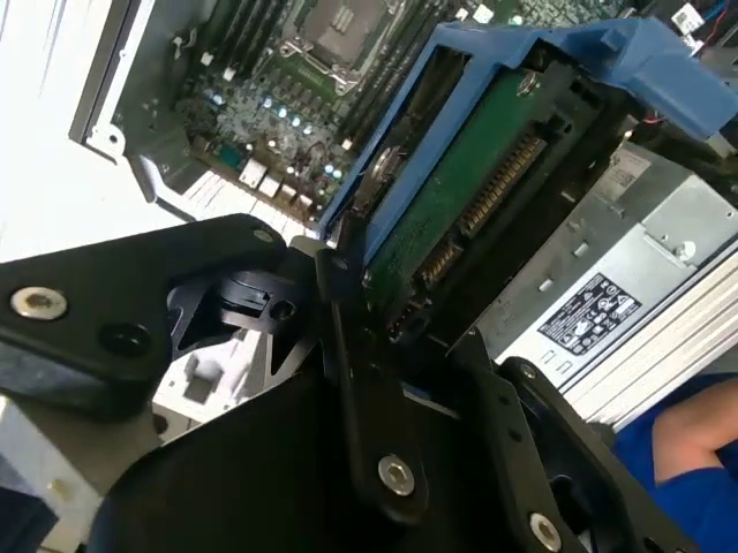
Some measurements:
The distance between the camera and the spot at 615,92 comes out to 3.5 in.
Going straight from the spot at 727,433 to the spot at 620,320 covers 26.9 in.
From the viewpoint of this photo, the spot at 602,310 is 13.7 in away.
Looking through the camera, the spot at 620,320 is about 13.9 in away.
Comparing the spot at 727,433 with the spot at 584,186, the object at greater depth is the spot at 727,433.
Measured from the camera, the spot at 224,179 is 16.4 in away.
The spot at 188,40 appears at a camera distance of 14.8 in.
